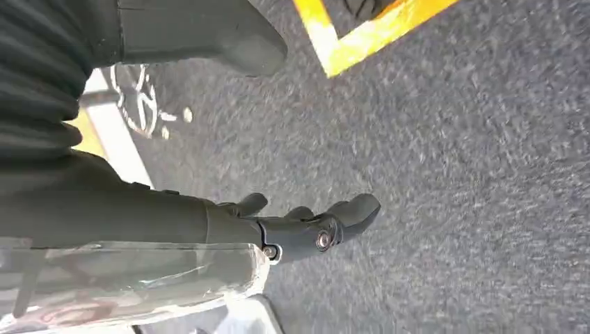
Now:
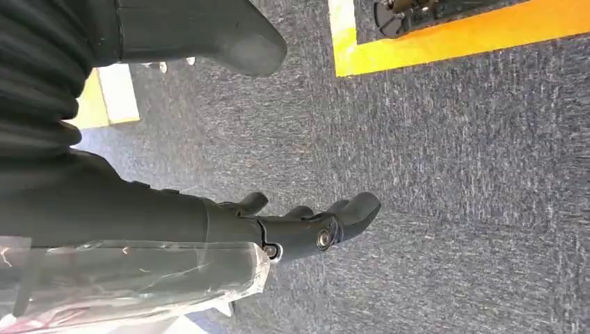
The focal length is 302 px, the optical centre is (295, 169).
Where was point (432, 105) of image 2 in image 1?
[432, 67]
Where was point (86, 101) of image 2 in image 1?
hidden
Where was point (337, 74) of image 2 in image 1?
[329, 75]
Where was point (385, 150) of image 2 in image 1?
[400, 130]
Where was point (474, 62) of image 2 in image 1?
[458, 9]
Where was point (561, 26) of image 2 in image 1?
out of view
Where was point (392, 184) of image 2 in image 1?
[419, 162]
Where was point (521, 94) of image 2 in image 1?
[519, 19]
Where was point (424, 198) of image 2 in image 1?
[458, 164]
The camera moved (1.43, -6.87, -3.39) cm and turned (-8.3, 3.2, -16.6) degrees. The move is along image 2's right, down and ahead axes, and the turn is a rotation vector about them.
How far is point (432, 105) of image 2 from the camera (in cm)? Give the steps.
Same point in image 1: (432, 67)
Lens distortion: small
With the camera's turn undone = (432, 67) rotated by (8.3, -3.2, 16.6) degrees = (449, 63)
Shift in y = 63 - 105 = -42 px
Pixels from centre = 63 - 169 = -106 px
Depth = (focal length · move down - pixels from centre · move ahead) / shift = (302 · (-6.87) - (-106) · (-3.39)) / (-42) = (-2074.74 - 359.34) / (-42) = -2434.08 / (-42) = 58.0 cm
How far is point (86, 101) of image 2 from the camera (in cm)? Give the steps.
Same point in image 1: hidden, so can't triangulate
Estimated depth ≈ 137.7 cm
